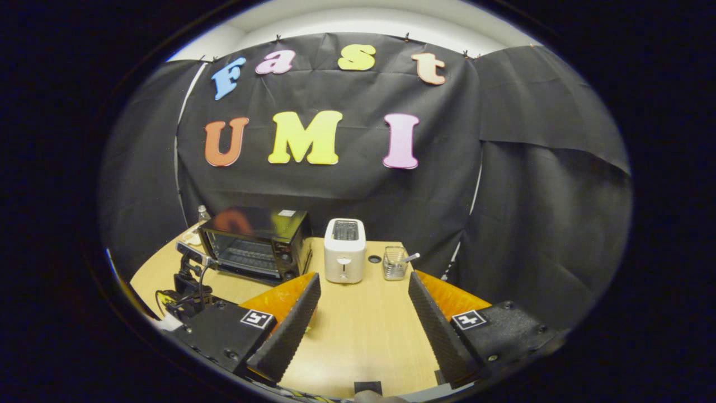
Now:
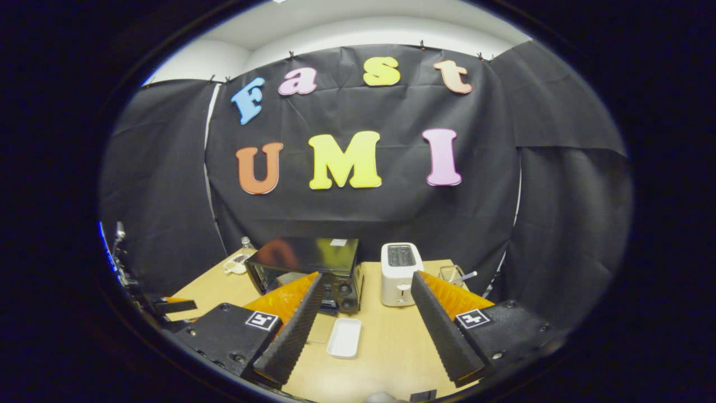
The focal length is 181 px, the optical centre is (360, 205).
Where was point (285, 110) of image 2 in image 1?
[257, 88]
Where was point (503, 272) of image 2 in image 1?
[457, 263]
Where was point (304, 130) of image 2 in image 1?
[271, 106]
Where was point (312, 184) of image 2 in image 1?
[271, 159]
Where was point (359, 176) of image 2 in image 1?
[317, 153]
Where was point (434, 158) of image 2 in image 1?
[392, 141]
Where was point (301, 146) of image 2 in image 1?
[266, 122]
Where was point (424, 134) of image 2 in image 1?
[386, 118]
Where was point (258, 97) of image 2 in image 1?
[236, 75]
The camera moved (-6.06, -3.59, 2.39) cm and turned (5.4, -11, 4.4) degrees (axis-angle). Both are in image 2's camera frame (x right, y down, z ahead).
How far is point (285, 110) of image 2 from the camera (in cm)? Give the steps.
Match in image 1: (257, 88)
Lens distortion: too large to triangulate
Estimated depth ~ 78.8 cm
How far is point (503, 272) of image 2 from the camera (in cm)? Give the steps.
Match in image 1: (457, 263)
Lens distortion: too large to triangulate
Estimated depth ~ 74.0 cm
